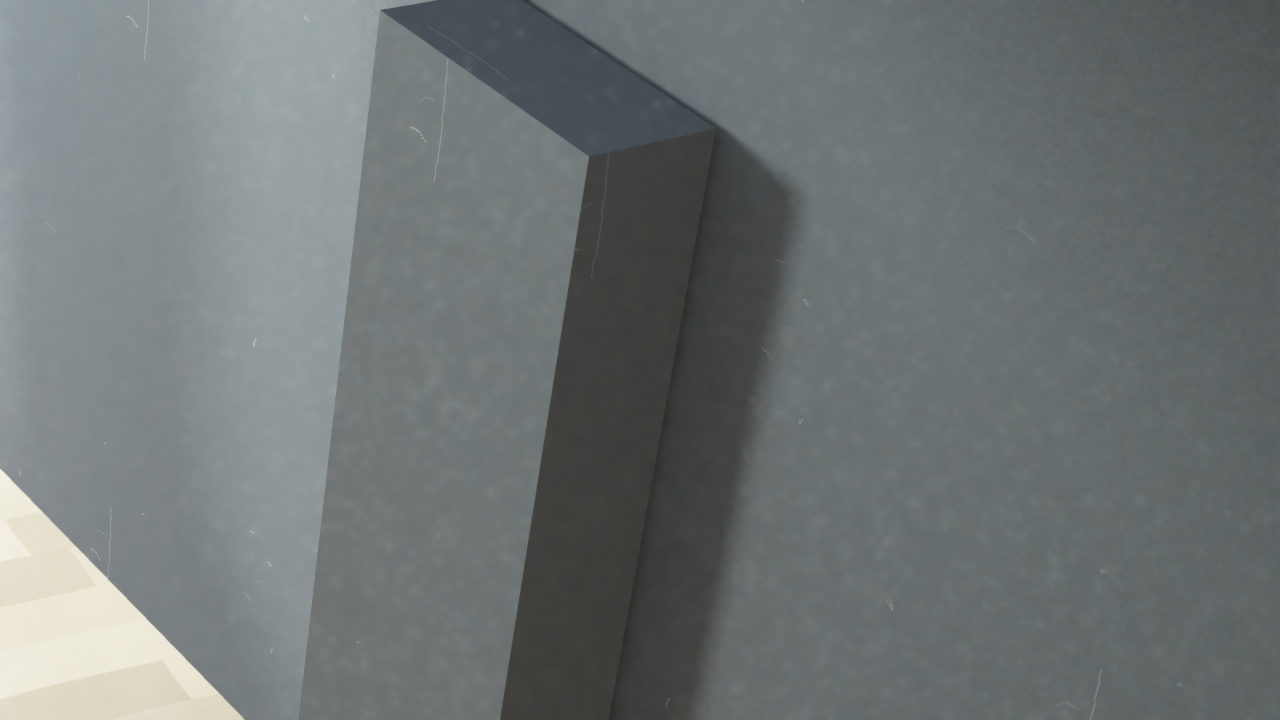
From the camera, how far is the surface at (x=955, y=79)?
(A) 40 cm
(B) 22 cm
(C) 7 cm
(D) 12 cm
A
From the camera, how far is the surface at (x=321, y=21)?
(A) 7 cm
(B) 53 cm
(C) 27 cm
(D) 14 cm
B
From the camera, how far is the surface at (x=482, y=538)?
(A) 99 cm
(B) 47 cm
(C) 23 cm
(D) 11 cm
B
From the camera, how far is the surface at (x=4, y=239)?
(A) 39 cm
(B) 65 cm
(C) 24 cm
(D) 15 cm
B
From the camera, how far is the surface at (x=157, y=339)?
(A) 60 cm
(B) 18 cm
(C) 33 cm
A
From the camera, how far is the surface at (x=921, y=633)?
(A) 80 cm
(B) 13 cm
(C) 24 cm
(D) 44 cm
D
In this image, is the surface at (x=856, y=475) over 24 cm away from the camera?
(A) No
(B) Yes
B
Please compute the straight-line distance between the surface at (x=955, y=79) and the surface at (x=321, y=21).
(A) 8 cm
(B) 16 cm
B
